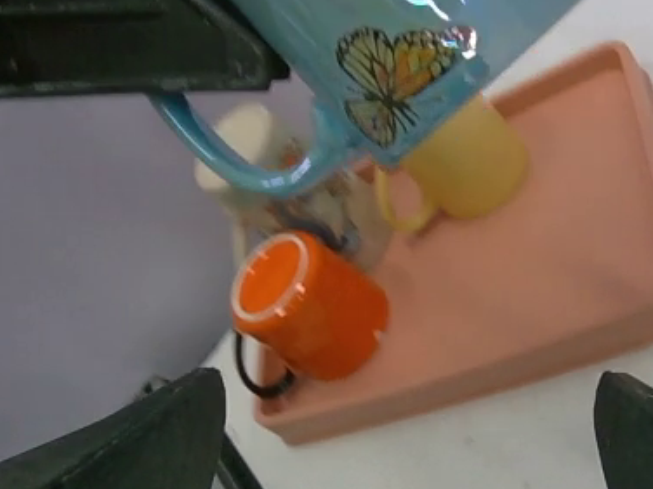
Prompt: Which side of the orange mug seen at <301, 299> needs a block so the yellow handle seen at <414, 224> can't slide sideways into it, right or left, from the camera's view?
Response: right

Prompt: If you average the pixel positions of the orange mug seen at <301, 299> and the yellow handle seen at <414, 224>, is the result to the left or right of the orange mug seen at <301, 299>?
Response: right

